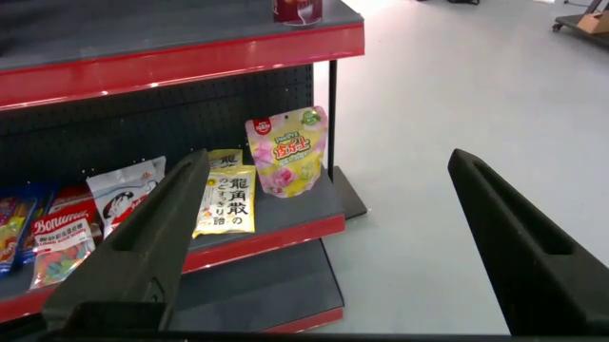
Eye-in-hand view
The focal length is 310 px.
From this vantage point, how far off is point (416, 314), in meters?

~1.12 m.

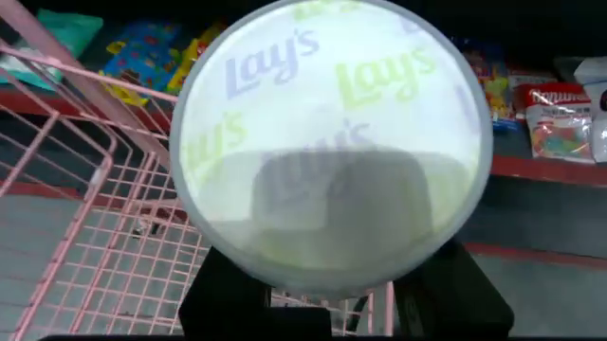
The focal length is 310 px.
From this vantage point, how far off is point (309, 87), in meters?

~0.07 m.

